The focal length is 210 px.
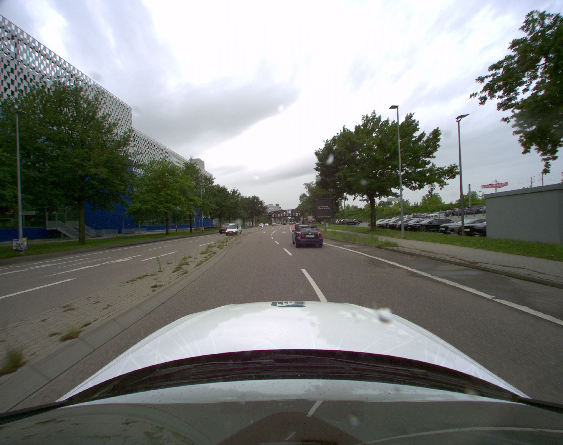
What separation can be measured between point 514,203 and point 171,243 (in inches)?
1056

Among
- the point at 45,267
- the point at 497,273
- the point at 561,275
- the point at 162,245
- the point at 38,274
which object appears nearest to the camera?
the point at 561,275

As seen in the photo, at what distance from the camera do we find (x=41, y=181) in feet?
61.9

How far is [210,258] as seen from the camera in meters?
8.34

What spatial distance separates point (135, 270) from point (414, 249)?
12.2 meters

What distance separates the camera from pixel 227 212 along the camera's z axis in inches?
2516

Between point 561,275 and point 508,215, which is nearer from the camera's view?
point 561,275

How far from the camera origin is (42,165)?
19790mm

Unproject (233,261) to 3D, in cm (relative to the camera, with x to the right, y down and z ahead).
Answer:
(-212, 163, 861)

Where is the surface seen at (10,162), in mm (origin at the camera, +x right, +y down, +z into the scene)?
(-21875, -4609, 16769)

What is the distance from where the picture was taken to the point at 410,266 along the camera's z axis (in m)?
6.99

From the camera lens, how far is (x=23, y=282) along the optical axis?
6.93 meters

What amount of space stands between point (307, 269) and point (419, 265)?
12.8ft

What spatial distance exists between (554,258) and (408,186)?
15.7 metres

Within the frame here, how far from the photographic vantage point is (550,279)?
4987mm

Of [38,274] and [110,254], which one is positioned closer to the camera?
[38,274]

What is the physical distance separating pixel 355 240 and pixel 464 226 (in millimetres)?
7340

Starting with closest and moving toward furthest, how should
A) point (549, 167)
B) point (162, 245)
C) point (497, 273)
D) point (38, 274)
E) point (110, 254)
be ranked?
point (497, 273) < point (549, 167) < point (38, 274) < point (110, 254) < point (162, 245)

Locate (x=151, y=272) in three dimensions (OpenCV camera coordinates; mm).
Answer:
(-3957, 1491, 6227)

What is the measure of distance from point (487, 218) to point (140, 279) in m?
18.0

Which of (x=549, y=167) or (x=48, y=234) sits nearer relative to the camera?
(x=549, y=167)

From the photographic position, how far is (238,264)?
7898 millimetres

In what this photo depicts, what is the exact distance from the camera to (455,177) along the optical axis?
2007cm
